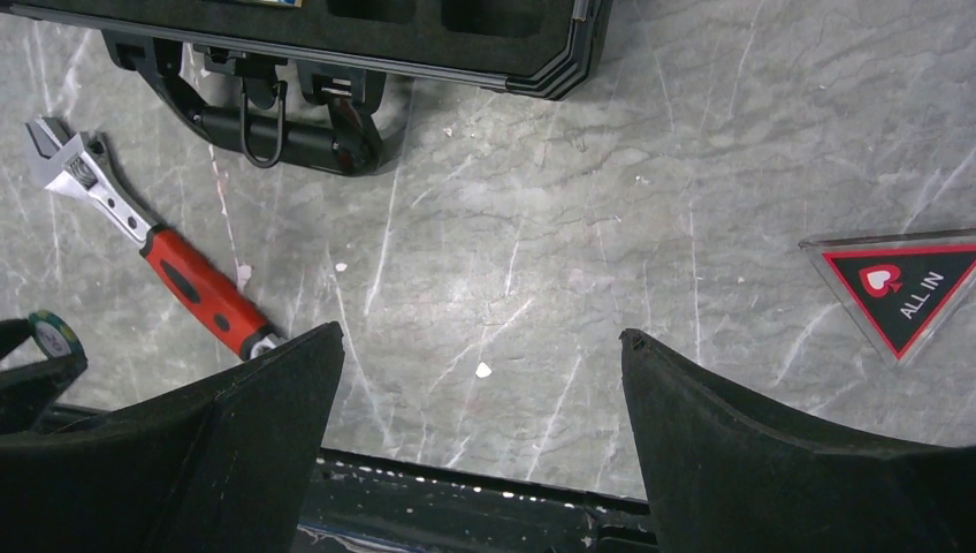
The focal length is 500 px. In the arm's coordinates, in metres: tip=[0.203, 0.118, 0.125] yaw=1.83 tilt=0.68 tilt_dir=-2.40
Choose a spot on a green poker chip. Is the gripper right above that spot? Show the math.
Green poker chip: at (55, 339)
Where the gripper would land: (568, 252)
Offset right in the image ≈ -0.270 m
Offset up in the image ≈ -0.054 m
Image right, in the arm's axes = (cos(yaw), sin(yaw)) = (cos(1.83), sin(1.83)) = (-0.256, 0.967)
Image up, in the arm's axes = (-sin(yaw), cos(yaw)) = (-0.967, -0.256)
Move = offset right × image right + offset up × image up = -0.270 × (-0.256, 0.967) + (-0.054) × (-0.967, -0.256) = (0.121, -0.247) m
Goal = tip + move = (0.203, 0.118) + (0.121, -0.247) = (0.324, -0.129) m
Distance to move = √(0.121² + (-0.247)²) = 0.275 m
Lined up (within 0.02 m)? 0.275 ≥ 0.02, so no
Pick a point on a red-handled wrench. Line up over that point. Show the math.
Red-handled wrench: at (66, 158)
Where the gripper would land: (568, 252)
Offset right in the image ≈ -0.344 m
Offset up in the image ≈ 0.042 m
Image right, in the arm's axes = (cos(yaw), sin(yaw)) = (cos(1.83), sin(1.83)) = (-0.256, 0.967)
Image up, in the arm's axes = (-sin(yaw), cos(yaw)) = (-0.967, -0.256)
Move = offset right × image right + offset up × image up = -0.344 × (-0.256, 0.967) + 0.042 × (-0.967, -0.256) = (0.047, -0.343) m
Goal = tip + move = (0.203, 0.118) + (0.047, -0.343) = (0.250, -0.225) m
Distance to move = √(0.047² + (-0.343)²) = 0.346 m
Lined up before moving (within 0.02 m)? 0.346 ≥ 0.02, so no
